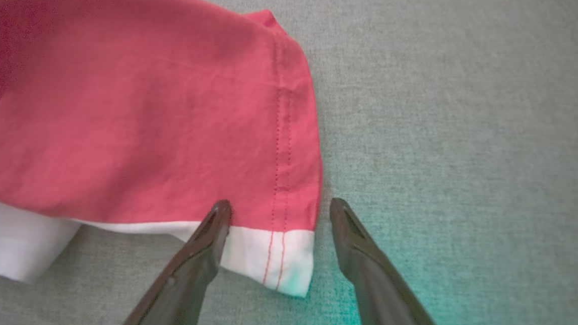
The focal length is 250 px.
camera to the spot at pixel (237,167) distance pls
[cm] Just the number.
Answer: 10.6
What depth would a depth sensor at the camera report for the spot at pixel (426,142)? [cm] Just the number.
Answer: 11.8
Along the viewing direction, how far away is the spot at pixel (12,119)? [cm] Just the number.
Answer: 8.9
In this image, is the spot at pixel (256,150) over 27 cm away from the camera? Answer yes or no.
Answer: No
